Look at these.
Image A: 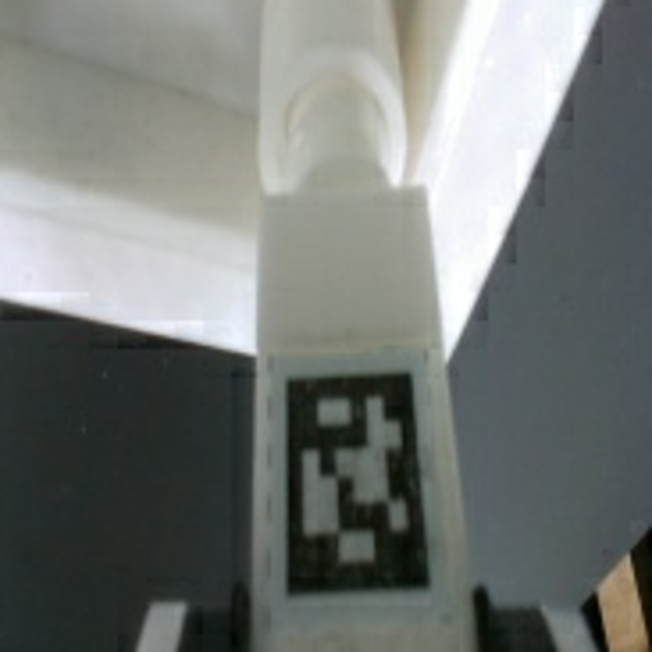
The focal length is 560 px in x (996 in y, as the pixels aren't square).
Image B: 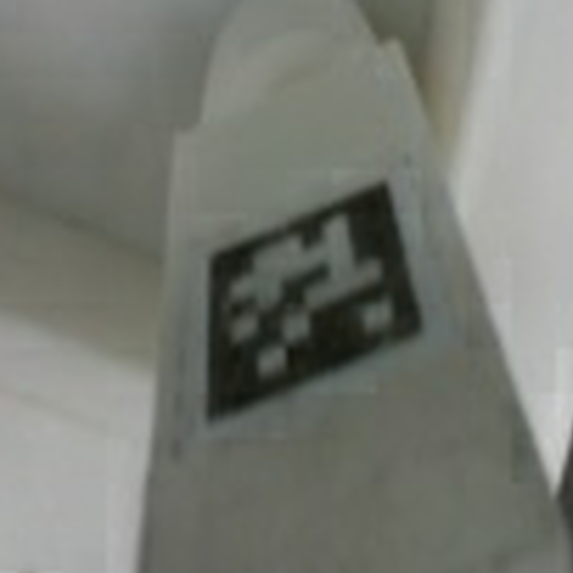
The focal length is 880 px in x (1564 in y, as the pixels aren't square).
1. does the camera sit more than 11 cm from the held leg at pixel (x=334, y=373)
no
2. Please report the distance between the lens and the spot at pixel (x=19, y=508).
around 13.7 cm
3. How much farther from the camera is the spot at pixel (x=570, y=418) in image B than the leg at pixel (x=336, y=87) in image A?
3.3 cm
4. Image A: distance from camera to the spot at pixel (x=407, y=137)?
around 13.4 cm
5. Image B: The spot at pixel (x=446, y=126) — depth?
around 13.4 cm
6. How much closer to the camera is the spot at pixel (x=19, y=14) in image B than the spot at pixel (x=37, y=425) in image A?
7.8 cm
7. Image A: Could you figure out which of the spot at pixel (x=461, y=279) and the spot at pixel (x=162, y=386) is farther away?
the spot at pixel (x=162, y=386)
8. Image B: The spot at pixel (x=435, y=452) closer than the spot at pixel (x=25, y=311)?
yes
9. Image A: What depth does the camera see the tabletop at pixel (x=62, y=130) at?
around 13.4 cm
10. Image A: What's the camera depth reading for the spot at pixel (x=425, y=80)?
around 12.6 cm
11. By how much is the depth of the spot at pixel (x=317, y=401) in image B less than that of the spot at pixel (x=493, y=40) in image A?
3.8 cm
